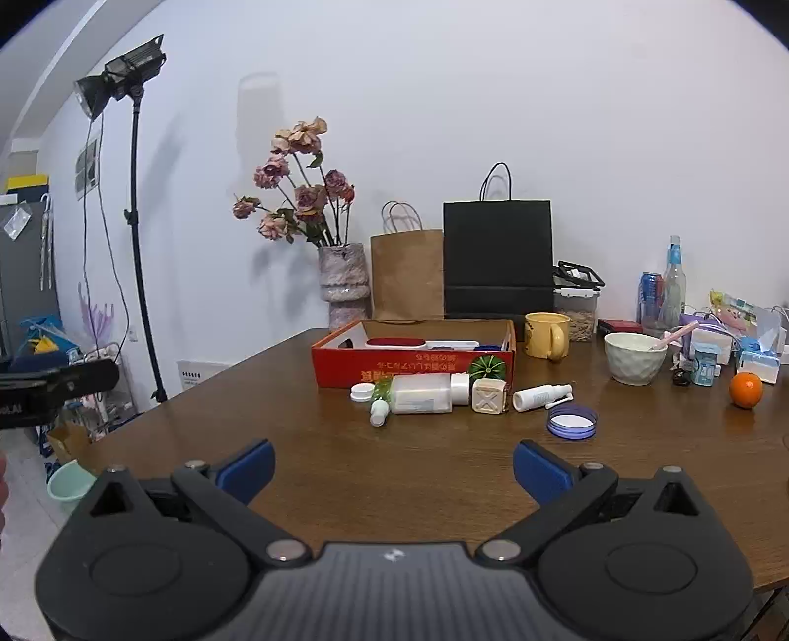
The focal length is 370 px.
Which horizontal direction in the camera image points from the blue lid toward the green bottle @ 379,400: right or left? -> left
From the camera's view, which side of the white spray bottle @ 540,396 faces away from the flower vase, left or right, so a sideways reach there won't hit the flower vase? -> right
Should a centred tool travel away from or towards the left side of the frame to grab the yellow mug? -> away from
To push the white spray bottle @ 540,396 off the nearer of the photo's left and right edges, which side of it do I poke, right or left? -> left
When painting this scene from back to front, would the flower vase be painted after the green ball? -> no
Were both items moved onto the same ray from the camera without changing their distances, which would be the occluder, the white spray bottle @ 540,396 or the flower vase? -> the white spray bottle
